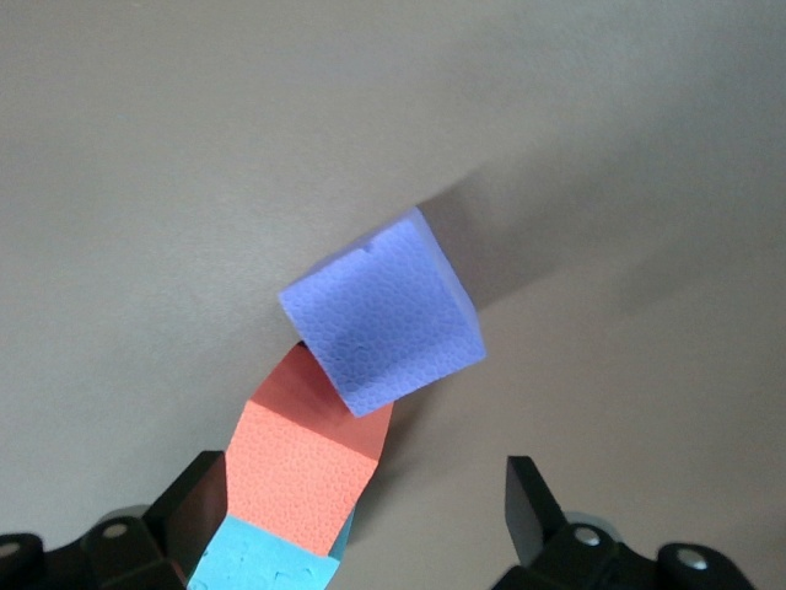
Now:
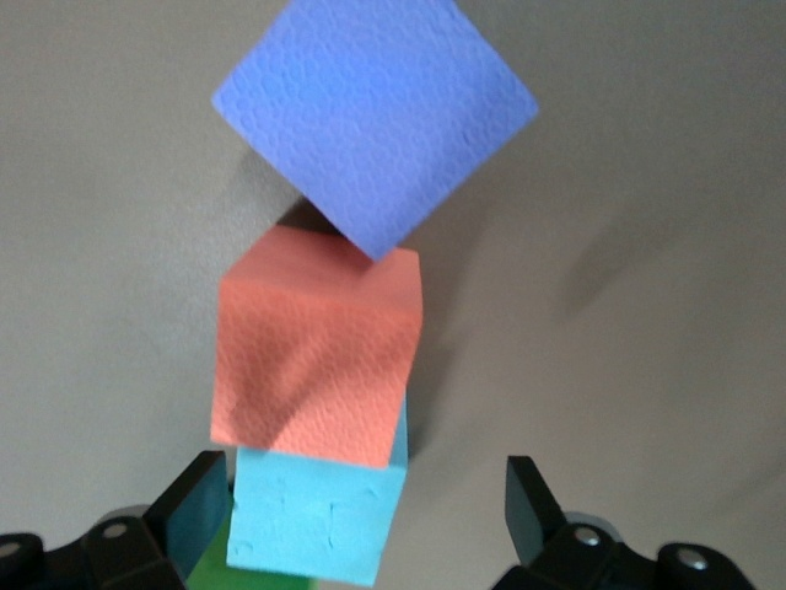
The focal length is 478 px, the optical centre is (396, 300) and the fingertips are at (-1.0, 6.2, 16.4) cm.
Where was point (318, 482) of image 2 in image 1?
[272, 553]
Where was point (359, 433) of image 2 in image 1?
[312, 527]
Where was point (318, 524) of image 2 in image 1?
[263, 584]
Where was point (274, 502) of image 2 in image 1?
[235, 558]
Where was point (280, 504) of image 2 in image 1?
[239, 562]
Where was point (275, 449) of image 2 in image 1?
[249, 521]
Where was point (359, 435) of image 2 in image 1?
[312, 529]
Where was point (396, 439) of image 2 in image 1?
[338, 538]
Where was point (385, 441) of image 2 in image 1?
[329, 538]
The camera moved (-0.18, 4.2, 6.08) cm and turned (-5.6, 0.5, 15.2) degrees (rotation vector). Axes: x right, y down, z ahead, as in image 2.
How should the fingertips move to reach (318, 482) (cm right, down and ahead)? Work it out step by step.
Match in image 1: (272, 553)
Lens distortion: small, but the shift is too small to rely on once the turn is undone
Depth by eye: about 16.7 cm
Right of the camera = (x - centre x) * depth / focal length = (318 - 396) * 16.7 / 478 = -2.7 cm
Down from the camera = (y - centre y) * depth / focal length = (482 - 300) * 16.7 / 478 = 6.4 cm
Offset = (right, down, depth) - fingertips = (-2.7, 6.4, 16.7) - (-1.0, 6.2, 16.4) = (-1.7, 0.2, 0.3) cm
Between the fingers? yes
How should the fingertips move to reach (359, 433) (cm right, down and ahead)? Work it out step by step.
Match in image 1: (312, 527)
Lens distortion: small
Corrected for the turn = (312, 527) rotated by (5.6, -0.5, -15.2) degrees = (365, 487)
Disparity in y = 487 - 433 = 54 px
Pixels from centre = 487 - 300 = 187 px
Depth = (focal length * move down - pixels from centre * move ahead) / disparity = (478 * 4.2 - 187 * 6.08) / 54 = (2007.6 - 1136.96) / 54 = 870.64 / 54 = 16.1 cm
Right of the camera = (x - centre x) * depth / focal length = (359 - 396) * 16.1 / 478 = -1.2 cm
Down from the camera = (y - centre y) * depth / focal length = (433 - 300) * 16.1 / 478 = 4.5 cm
Offset = (right, down, depth) - fingertips = (-1.2, 4.5, 16.1) - (-1.0, 6.2, 16.4) = (-0.2, -1.7, -0.3) cm
Between the fingers? maybe
